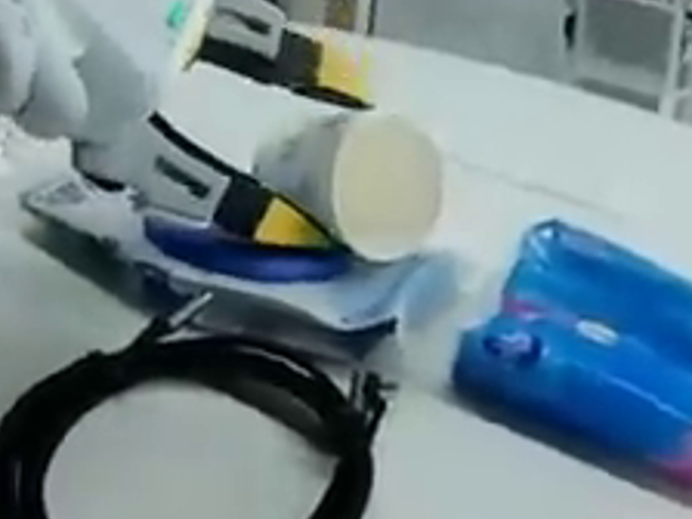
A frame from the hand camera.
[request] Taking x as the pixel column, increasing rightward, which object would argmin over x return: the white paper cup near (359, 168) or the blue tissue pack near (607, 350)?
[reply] the white paper cup
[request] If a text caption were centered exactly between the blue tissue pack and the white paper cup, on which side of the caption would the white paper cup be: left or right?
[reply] left
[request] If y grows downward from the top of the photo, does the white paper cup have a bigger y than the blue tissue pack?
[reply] no
